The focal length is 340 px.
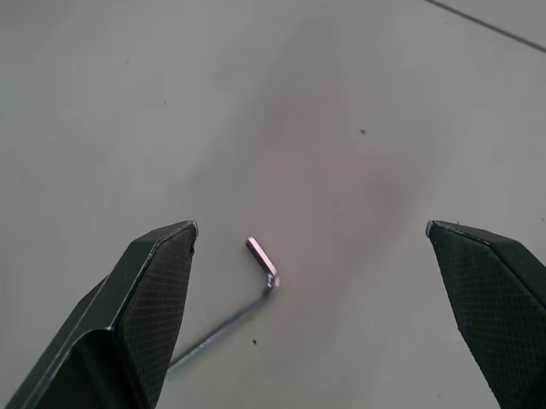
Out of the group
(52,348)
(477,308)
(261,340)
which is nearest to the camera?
(52,348)

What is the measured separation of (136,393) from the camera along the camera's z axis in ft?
0.203

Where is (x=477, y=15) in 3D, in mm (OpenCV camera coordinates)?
(99, -90, 159)

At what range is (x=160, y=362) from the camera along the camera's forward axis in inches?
2.82

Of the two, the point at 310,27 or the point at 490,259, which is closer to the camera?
the point at 490,259

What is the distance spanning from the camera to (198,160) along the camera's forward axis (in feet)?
0.526

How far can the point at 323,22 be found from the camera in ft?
0.544

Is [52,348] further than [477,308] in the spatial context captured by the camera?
No

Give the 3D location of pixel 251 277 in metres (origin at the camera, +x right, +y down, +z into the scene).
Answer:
(-0.008, 0.032, 0.148)

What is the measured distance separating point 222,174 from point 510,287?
11.9cm

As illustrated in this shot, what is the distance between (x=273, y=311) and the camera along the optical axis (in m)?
0.143

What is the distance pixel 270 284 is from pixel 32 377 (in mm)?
102

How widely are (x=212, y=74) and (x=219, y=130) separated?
0.030m

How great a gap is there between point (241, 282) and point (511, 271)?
0.103 meters

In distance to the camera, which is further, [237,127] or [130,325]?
[237,127]

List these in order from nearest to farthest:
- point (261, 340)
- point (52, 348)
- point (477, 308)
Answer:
point (52, 348) → point (477, 308) → point (261, 340)

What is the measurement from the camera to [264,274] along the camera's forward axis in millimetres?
147

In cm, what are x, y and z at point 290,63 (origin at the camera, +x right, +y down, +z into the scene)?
(1.0, -6.9, 16.4)

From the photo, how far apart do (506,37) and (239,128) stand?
0.433 feet

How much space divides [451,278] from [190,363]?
0.355 feet

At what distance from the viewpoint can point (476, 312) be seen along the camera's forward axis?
0.254 feet

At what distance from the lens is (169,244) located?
0.080 metres

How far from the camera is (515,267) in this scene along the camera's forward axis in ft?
0.221
